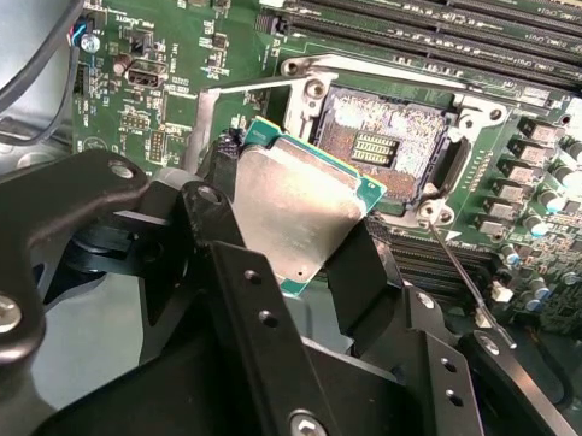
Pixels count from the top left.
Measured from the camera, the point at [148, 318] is 108 mm away.
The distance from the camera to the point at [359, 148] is 227 mm.
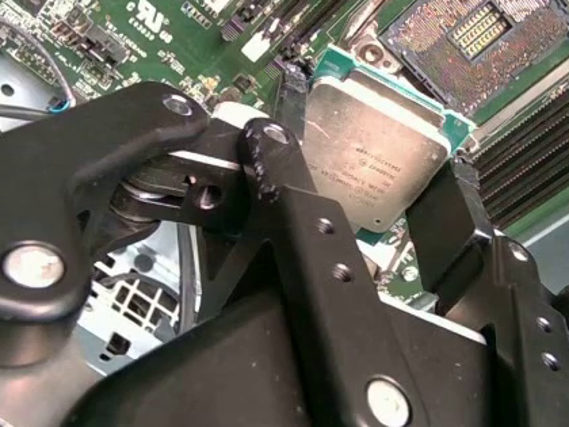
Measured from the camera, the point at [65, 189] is 78 mm away.
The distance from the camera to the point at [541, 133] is 214 mm.
